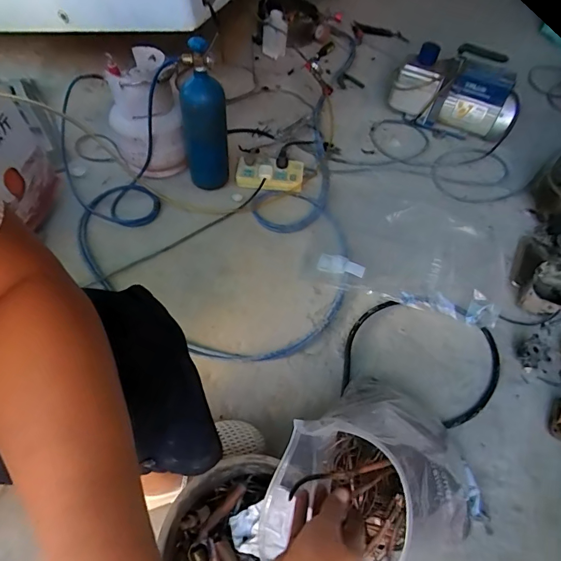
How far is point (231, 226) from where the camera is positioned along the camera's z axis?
1.021 meters

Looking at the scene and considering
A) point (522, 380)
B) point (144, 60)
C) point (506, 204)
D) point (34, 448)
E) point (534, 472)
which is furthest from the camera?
point (506, 204)

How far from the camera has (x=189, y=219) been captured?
40.14 inches

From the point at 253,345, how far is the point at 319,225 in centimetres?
37.4

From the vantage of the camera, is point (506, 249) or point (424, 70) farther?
point (424, 70)

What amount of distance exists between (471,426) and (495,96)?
36.78 inches

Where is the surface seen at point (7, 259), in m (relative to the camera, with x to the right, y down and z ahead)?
(-0.160, -0.013, 0.233)

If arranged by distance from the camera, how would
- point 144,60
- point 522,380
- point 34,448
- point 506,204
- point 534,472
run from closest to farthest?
point 34,448 < point 534,472 < point 522,380 < point 144,60 < point 506,204

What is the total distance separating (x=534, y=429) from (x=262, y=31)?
1.430 m

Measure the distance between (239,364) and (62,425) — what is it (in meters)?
0.598

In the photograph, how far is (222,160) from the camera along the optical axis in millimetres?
1017

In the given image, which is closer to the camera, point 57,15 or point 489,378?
point 489,378

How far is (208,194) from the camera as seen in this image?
3.497 ft

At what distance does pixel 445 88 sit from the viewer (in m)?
1.137

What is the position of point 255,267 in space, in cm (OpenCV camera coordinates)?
(-6.0, -3.0, 95.5)

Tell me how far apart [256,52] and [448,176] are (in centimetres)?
87.6

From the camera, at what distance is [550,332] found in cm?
89.6

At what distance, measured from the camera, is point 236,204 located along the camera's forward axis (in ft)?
3.440

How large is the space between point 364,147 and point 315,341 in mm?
697

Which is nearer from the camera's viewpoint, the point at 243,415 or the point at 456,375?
the point at 243,415

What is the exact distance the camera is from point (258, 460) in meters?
0.582

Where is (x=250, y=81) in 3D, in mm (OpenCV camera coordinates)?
(-103, -686, 1370)

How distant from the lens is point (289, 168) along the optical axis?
3.517 ft
